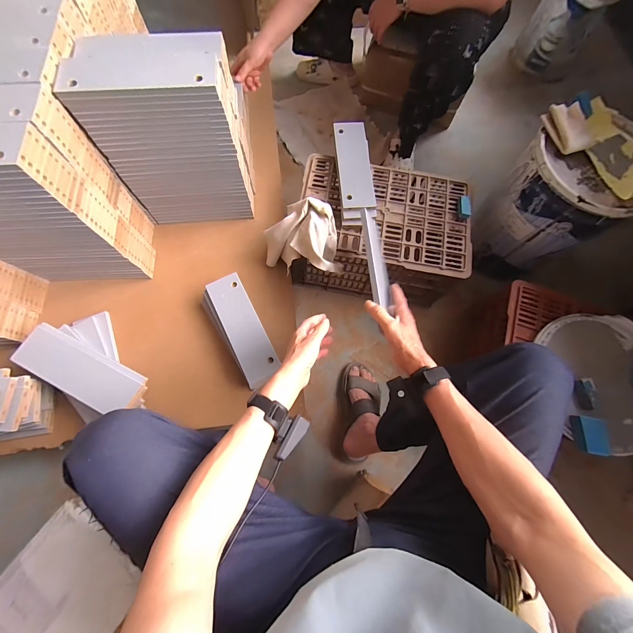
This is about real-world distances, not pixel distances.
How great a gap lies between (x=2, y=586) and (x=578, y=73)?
252.7 cm

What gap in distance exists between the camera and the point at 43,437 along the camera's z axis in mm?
642

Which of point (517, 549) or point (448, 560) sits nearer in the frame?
point (517, 549)

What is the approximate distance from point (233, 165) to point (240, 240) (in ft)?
0.690

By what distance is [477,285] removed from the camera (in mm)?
946

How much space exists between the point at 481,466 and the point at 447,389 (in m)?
0.107

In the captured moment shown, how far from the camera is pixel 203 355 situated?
0.710m

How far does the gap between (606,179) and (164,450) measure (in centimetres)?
97.8

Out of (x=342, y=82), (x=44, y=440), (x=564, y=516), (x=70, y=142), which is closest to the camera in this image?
(x=564, y=516)

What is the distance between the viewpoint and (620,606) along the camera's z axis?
212mm

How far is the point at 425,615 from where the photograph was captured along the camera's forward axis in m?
0.258

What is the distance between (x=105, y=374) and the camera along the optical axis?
22.04 inches

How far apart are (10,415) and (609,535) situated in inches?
54.54

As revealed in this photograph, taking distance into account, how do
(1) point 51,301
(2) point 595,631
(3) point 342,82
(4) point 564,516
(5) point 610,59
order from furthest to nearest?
(5) point 610,59 > (3) point 342,82 > (1) point 51,301 > (4) point 564,516 > (2) point 595,631

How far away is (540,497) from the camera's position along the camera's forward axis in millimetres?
323

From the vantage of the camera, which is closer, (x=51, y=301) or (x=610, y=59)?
(x=51, y=301)

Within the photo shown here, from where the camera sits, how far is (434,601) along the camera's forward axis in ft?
0.894

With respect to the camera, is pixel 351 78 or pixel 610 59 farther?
pixel 610 59

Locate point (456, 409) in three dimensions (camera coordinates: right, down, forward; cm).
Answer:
(20.6, 13.6, 41.9)

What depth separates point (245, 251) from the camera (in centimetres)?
80.1

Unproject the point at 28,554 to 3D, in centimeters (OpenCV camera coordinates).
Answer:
(-49.6, 41.1, 49.3)

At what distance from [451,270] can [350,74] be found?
3.036ft

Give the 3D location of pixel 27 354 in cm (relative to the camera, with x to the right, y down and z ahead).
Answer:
(-58.1, 7.6, 57.6)
